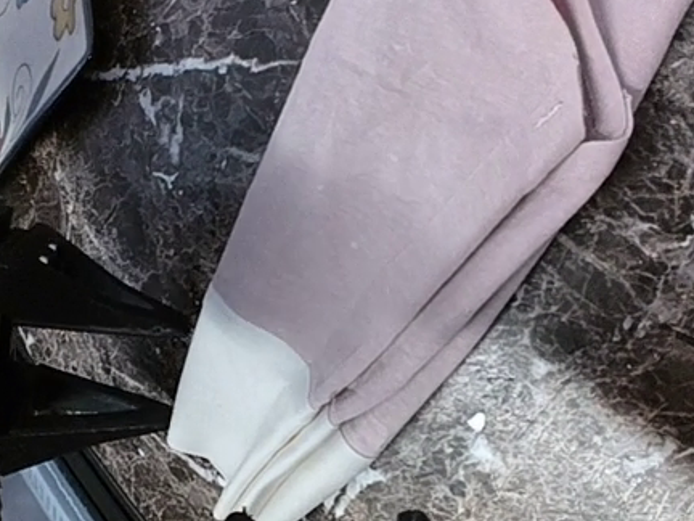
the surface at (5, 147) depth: 0.30 m.
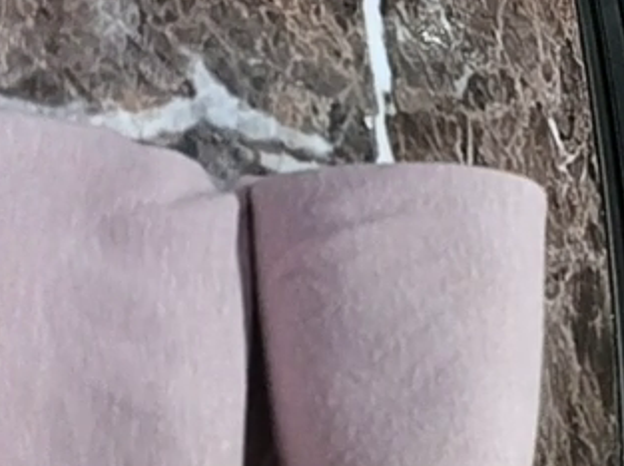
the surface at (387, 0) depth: 0.14 m.
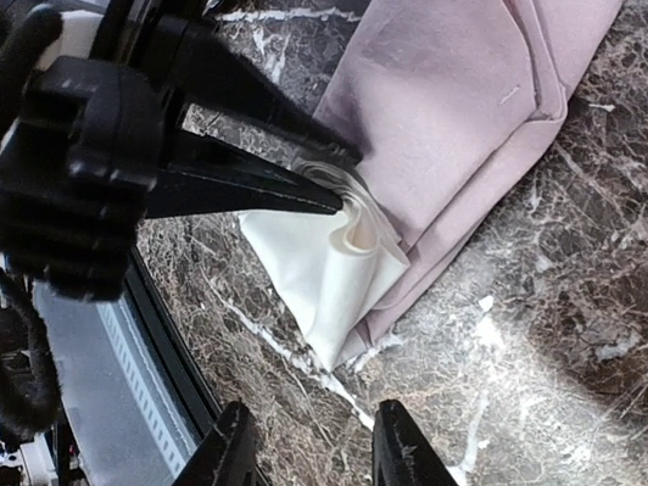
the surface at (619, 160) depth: 0.11 m.
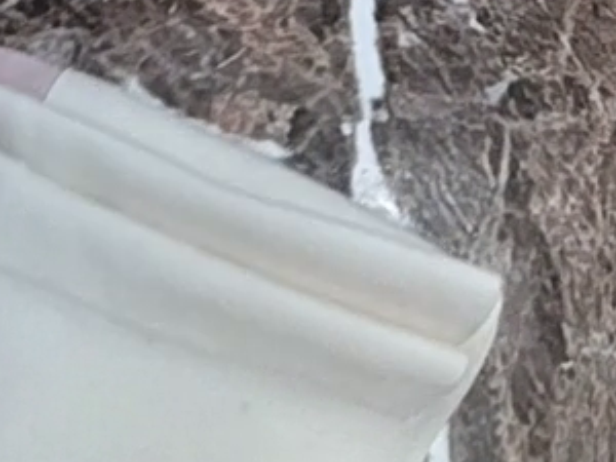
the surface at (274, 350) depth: 0.09 m.
